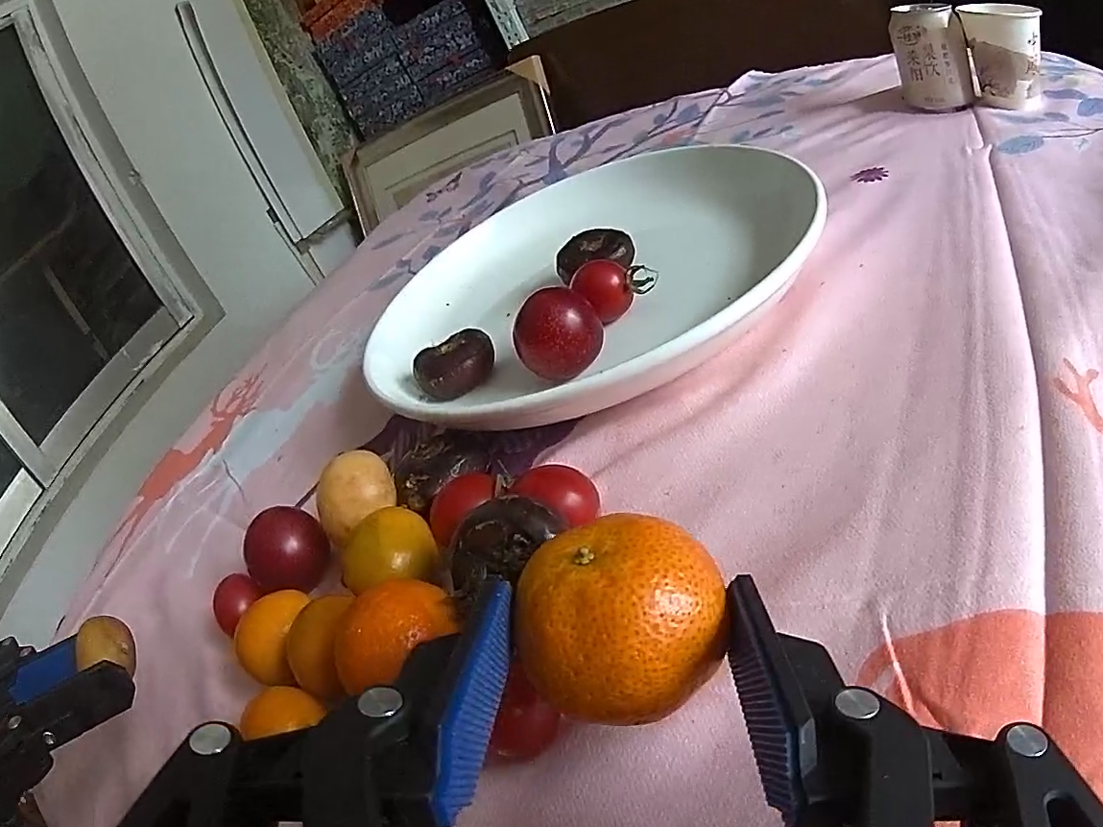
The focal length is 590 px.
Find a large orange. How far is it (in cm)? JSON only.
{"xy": [619, 603], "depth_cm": 10.7}
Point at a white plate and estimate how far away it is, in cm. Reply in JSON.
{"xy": [726, 222], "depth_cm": 31.7}
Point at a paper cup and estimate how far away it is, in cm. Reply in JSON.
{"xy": [1003, 32], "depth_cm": 29.5}
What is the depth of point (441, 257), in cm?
37.4
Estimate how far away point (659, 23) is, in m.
1.029
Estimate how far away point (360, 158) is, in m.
1.397
